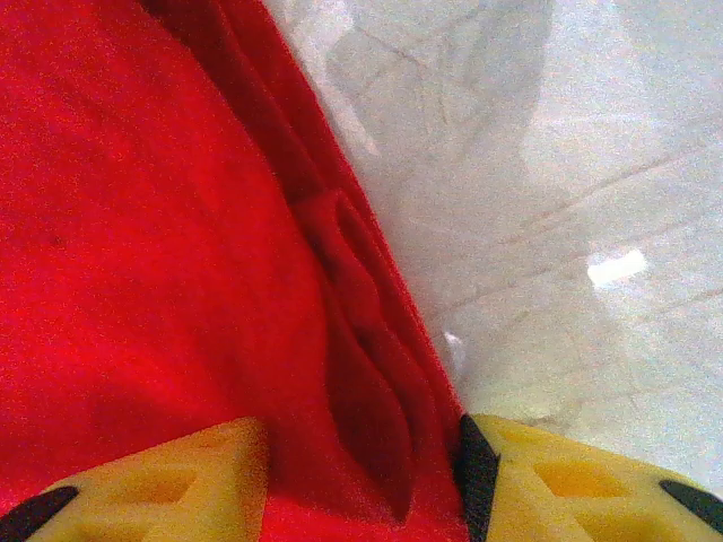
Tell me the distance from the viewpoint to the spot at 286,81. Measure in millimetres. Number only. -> 69
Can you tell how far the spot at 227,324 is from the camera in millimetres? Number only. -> 87
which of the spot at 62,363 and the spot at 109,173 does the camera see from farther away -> spot at 62,363
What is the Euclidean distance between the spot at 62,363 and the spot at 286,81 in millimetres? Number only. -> 81
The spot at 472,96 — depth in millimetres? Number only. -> 68
